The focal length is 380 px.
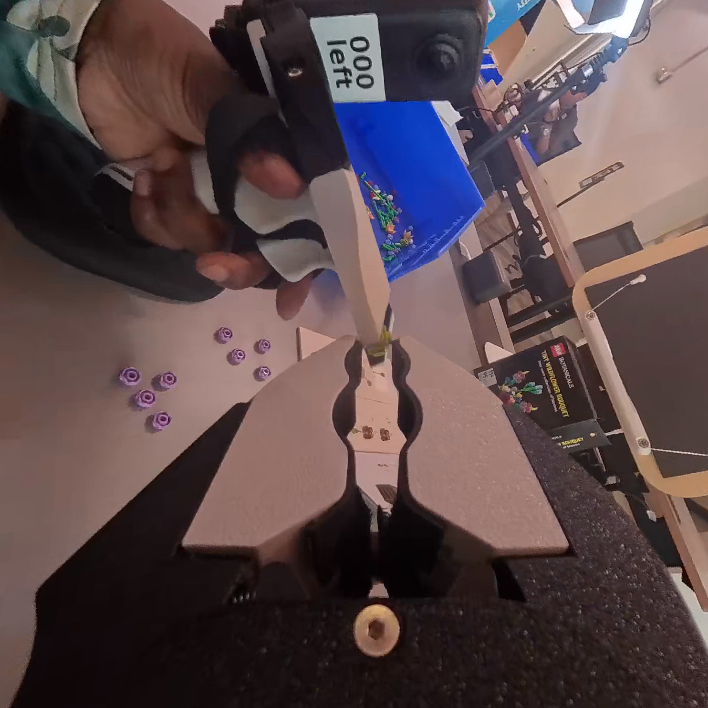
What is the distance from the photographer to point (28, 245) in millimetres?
205

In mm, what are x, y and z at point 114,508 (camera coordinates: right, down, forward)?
(-109, 72, 186)

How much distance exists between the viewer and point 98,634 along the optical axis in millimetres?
55

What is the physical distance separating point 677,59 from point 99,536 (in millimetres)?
6342

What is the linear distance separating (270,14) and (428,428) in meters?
0.162

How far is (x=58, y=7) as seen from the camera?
156 millimetres

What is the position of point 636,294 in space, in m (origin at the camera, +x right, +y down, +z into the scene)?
(0.413, -0.086, 0.527)

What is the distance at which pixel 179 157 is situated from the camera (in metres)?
0.177

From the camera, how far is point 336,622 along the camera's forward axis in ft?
0.164

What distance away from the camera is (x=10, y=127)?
208 millimetres

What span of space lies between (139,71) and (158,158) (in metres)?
0.032

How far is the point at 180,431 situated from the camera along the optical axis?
221mm

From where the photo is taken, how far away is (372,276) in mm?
129

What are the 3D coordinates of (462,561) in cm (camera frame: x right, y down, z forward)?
(1.9, 3.7, 6.5)

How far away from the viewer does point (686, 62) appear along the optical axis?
4.009 m

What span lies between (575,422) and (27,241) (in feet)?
1.695
